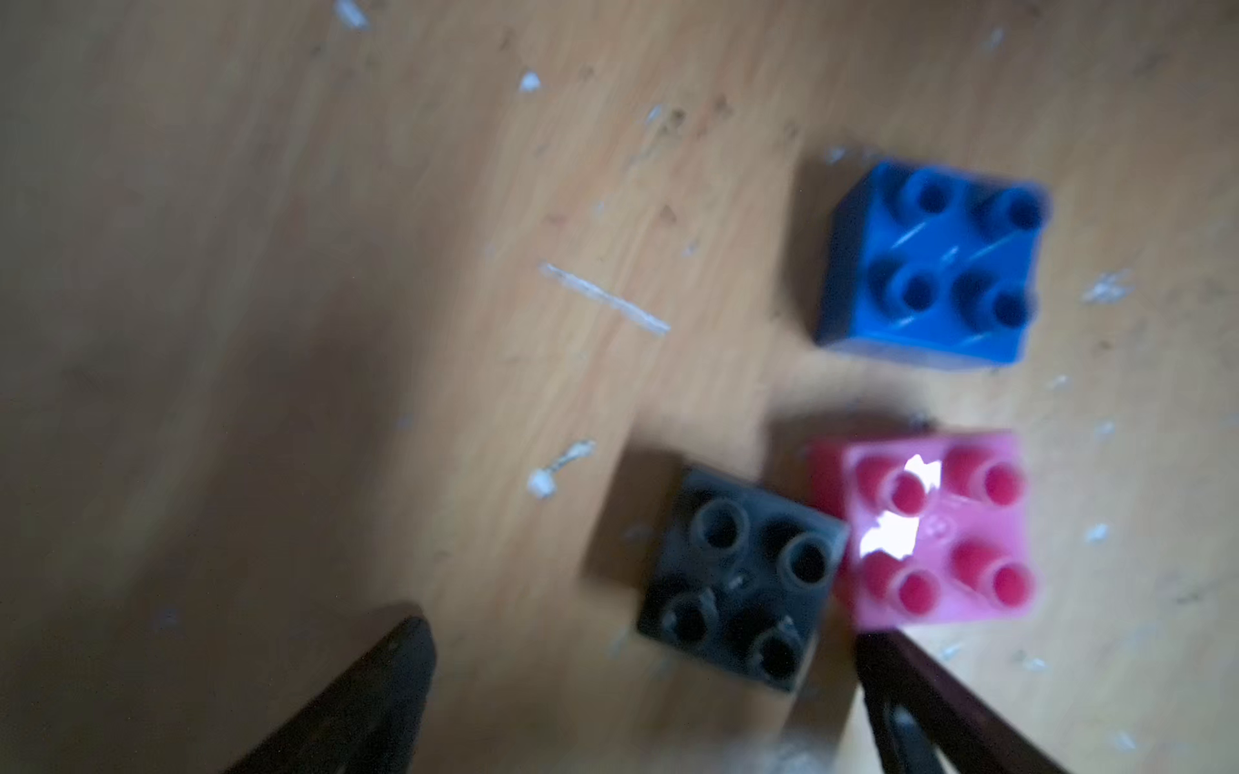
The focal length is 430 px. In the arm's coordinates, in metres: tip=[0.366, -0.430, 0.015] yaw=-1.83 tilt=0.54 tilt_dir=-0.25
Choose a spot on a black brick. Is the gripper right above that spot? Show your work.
Black brick: at (737, 576)
Spot straight below the gripper: (634, 636)
Error right in the picture ≈ 0.019 m
Error up in the picture ≈ 0.017 m
Picture right, in the arm's axes = (cos(yaw), sin(yaw)) = (cos(-1.83), sin(-1.83)) = (-0.256, -0.967)
Picture up, in the arm's axes = (-sin(yaw), cos(yaw)) = (0.967, -0.256)
Move = error right × picture right + error up × picture up = 0.019 × (-0.256, -0.967) + 0.017 × (0.967, -0.256) = (0.012, -0.023) m
Target = tip + move = (0.366, -0.430) + (0.012, -0.023) = (0.378, -0.453) m
Distance to move = √(0.012² + (-0.023)²) = 0.026 m
Lined up (within 0.02 m)? 0.026 ≥ 0.02, so no
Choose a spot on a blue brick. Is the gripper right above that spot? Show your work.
Blue brick: at (931, 262)
Spot straight below the gripper: (634, 636)
Error right in the picture ≈ 0.055 m
Error up in the picture ≈ 0.072 m
Picture right, in the arm's axes = (cos(yaw), sin(yaw)) = (cos(-1.83), sin(-1.83)) = (-0.256, -0.967)
Picture up, in the arm's axes = (-sin(yaw), cos(yaw)) = (0.967, -0.256)
Move = error right × picture right + error up × picture up = 0.055 × (-0.256, -0.967) + 0.072 × (0.967, -0.256) = (0.056, -0.072) m
Target = tip + move = (0.366, -0.430) + (0.056, -0.072) = (0.422, -0.502) m
Distance to move = √(0.056² + (-0.072)²) = 0.091 m
Lined up (within 0.02 m)? 0.091 ≥ 0.02, so no
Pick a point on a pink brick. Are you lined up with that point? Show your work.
Pink brick: at (939, 529)
Spot straight below the gripper: (634, 636)
Error right in the picture ≈ 0.056 m
Error up in the picture ≈ 0.025 m
Picture right, in the arm's axes = (cos(yaw), sin(yaw)) = (cos(-1.83), sin(-1.83)) = (-0.256, -0.967)
Picture up, in the arm's axes = (-sin(yaw), cos(yaw)) = (0.967, -0.256)
Move = error right × picture right + error up × picture up = 0.056 × (-0.256, -0.967) + 0.025 × (0.967, -0.256) = (0.010, -0.061) m
Target = tip + move = (0.366, -0.430) + (0.010, -0.061) = (0.376, -0.491) m
Distance to move = √(0.010² + (-0.061)²) = 0.062 m
Lined up (within 0.02 m)? 0.062 ≥ 0.02, so no
